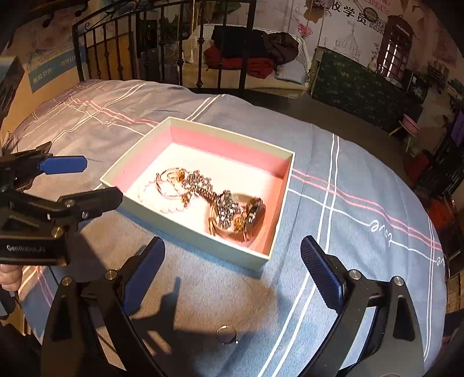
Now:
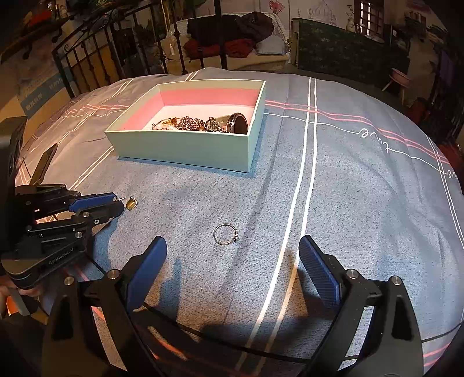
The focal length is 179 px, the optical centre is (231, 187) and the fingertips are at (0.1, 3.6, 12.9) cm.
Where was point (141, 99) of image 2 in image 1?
[147, 136]
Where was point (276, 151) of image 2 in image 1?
[287, 249]
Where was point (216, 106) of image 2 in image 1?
[232, 162]
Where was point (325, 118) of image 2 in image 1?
[341, 201]
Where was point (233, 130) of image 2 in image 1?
[251, 227]
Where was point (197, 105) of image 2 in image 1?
[211, 155]
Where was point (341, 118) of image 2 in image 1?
[357, 203]
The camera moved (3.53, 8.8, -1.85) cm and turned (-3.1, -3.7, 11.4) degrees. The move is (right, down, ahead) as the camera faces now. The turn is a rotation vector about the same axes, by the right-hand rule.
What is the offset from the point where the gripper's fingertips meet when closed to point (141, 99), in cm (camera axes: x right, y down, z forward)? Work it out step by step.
In image 1: (147, 136)
Lens distortion: too large to triangulate
Depth ≈ 24.7 cm
Right of the camera ≈ -15.3 cm
Down from the camera ≈ -14.7 cm
Offset = (right, down, depth) - fingertips = (-15.3, -14.7, 24.7) - (0.1, 3.6, 12.9) = (-15.4, -18.3, 11.8) cm
Between the fingers? no
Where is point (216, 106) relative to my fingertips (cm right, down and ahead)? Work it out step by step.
In image 1: (232, 162)
Lens distortion: too large to triangulate
Depth ≈ 28.5 cm
Right of the camera ≈ -2.6 cm
Down from the camera ≈ -13.9 cm
Offset = (right, down, depth) - fingertips = (-2.6, -13.9, 28.5) - (0.1, 3.6, 12.9) = (-2.7, -17.5, 15.6) cm
Between the fingers? no
